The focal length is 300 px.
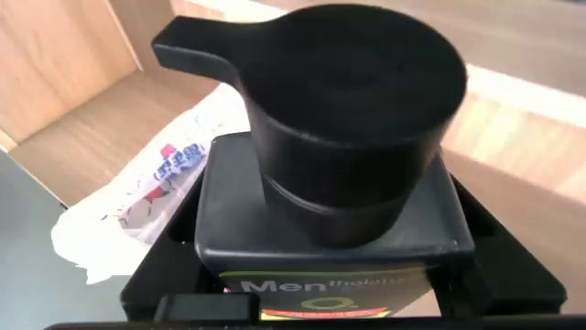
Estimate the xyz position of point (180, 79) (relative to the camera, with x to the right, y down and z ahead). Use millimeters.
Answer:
(-254, -193, 686)

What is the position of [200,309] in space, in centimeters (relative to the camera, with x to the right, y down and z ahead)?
(-1.9, 3.1, 6.3)

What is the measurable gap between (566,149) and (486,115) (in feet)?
0.350

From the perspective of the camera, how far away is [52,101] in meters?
0.614

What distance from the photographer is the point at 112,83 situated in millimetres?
689

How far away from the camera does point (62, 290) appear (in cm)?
105.6

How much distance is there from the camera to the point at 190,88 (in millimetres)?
663

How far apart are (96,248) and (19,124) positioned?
0.388 metres

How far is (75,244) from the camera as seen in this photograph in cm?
39.4

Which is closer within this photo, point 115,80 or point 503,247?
point 503,247

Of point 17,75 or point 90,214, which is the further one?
point 17,75

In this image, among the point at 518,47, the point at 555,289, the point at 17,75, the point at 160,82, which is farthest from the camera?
the point at 160,82

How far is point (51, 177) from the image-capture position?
0.546 meters

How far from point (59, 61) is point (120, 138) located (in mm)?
198

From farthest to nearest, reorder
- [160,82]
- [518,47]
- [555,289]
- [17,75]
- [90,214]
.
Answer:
[160,82] → [17,75] → [90,214] → [518,47] → [555,289]

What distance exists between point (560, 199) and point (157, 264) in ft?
1.940

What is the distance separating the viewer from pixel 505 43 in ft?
0.893

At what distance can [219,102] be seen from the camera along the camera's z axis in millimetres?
506

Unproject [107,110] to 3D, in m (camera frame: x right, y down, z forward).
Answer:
(-0.398, -0.113, 0.642)

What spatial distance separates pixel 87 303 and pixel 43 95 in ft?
2.594

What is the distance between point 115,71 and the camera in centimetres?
68.4

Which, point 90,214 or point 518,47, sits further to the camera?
point 90,214

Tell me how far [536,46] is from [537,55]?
0.016m
